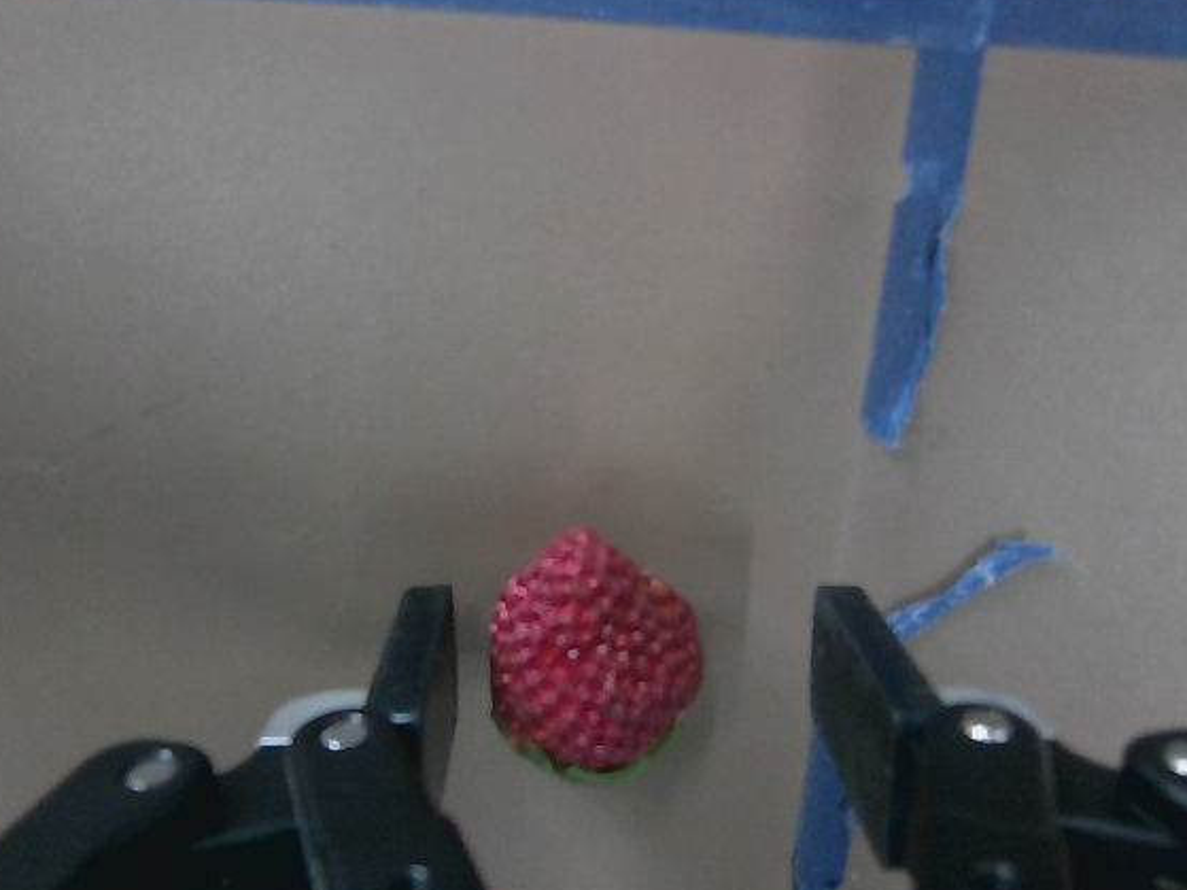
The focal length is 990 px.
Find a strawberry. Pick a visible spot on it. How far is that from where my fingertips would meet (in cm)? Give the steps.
Where the fingertips would meet: at (634, 649), depth ≈ 15.9 cm
Strawberry: at (595, 651), depth ≈ 13.1 cm
Ahead = object depth - fingertip depth = 13.1 - 15.9 = -2.8 cm
Right of the fingertips ≈ -0.7 cm
Down from the fingertips ≈ -0.7 cm
Total distance = sqrt(ahead^2 + right^2 + down^2) = sqrt((-2.8)^2 + (-0.7)^2 + (-0.7)^2) = 3.0 cm
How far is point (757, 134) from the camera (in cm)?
13.9
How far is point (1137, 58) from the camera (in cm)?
13.9
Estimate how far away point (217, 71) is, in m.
0.133
